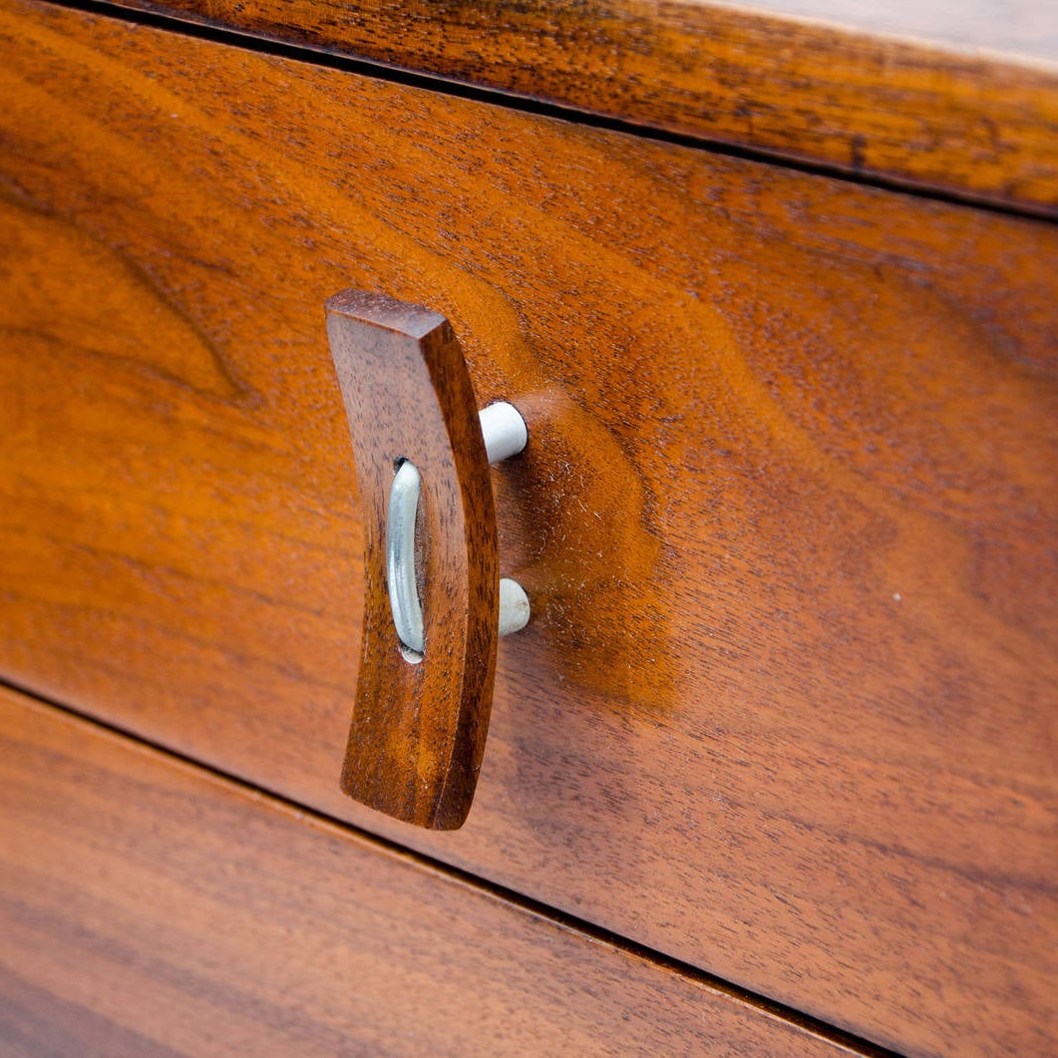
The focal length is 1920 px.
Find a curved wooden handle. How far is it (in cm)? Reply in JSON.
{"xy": [453, 561], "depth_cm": 32.6}
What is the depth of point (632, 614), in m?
0.338
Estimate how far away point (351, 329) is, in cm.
31.4
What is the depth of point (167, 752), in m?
0.427
